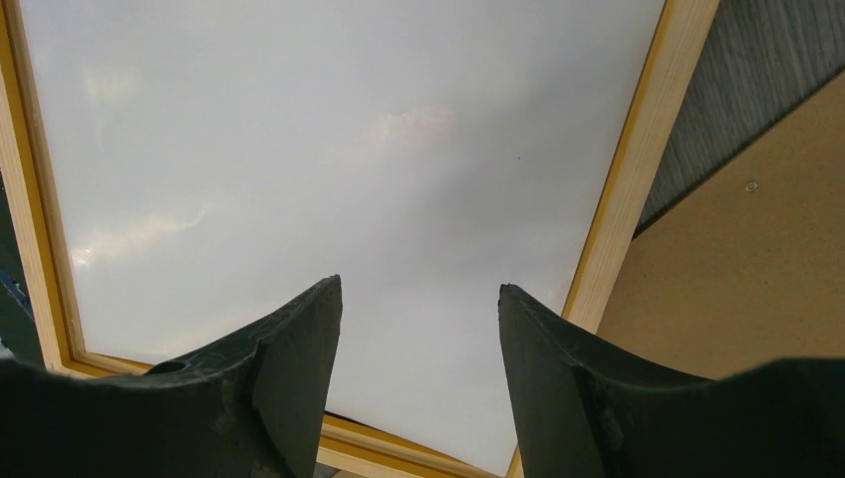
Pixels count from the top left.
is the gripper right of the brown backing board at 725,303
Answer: nope
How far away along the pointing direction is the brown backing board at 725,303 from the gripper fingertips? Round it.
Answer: Roughly 3 cm.
